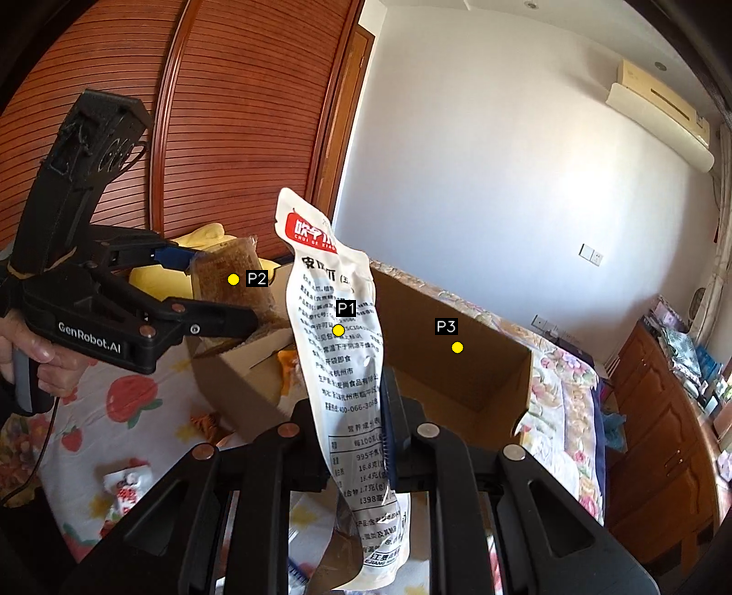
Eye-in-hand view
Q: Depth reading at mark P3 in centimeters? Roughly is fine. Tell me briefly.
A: The camera is separated from mark P3 by 31 cm.
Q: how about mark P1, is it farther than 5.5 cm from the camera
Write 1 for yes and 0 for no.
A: 1
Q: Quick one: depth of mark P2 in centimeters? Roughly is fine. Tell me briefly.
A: Mark P2 appears at a camera distance of 16 cm.
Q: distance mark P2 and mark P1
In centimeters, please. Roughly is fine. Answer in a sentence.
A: The direct distance between mark P2 and mark P1 works out to 10 cm.
